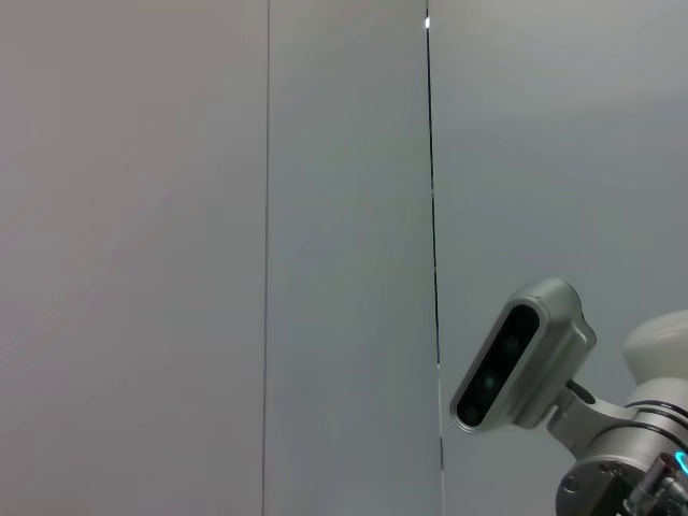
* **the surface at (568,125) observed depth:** 0.820m
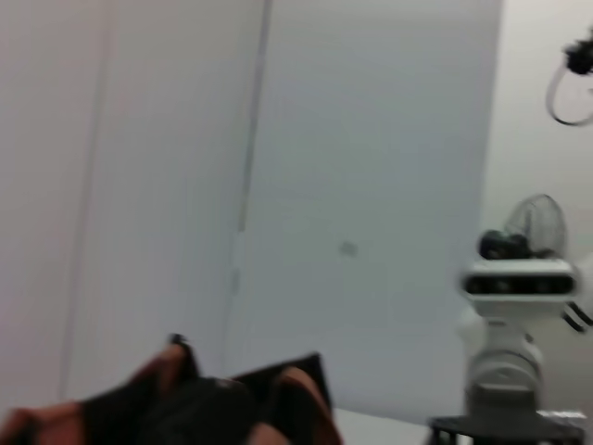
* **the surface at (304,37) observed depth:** 0.913m
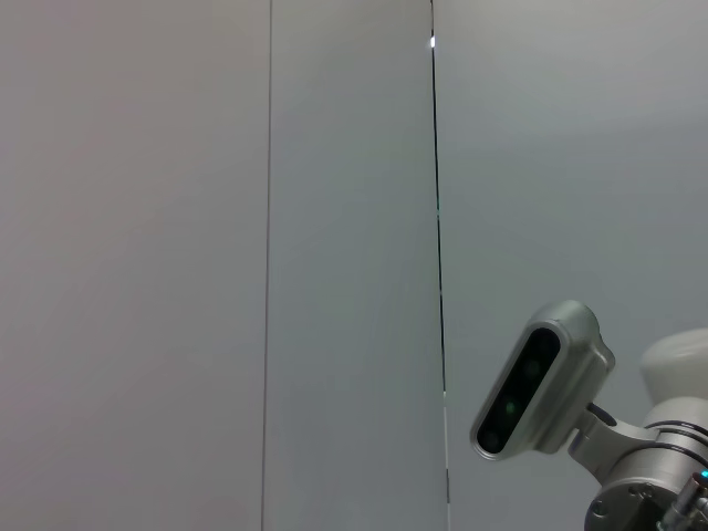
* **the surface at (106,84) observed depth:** 0.473m
